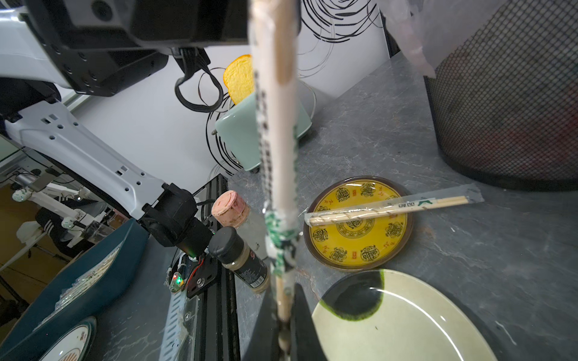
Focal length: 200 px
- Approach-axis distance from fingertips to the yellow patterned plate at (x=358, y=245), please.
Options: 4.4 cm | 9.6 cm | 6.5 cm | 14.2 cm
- 14.2 cm
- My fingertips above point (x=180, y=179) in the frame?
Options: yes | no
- no
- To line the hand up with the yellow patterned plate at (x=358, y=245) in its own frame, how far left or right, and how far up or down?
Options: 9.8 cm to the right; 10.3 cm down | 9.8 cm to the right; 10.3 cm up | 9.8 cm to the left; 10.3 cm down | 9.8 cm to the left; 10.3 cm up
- 9.8 cm to the right; 10.3 cm down
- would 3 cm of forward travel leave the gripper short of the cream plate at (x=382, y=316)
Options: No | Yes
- Yes
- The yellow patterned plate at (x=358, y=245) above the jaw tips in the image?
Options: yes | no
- yes
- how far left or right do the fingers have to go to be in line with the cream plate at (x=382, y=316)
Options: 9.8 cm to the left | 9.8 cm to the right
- 9.8 cm to the right
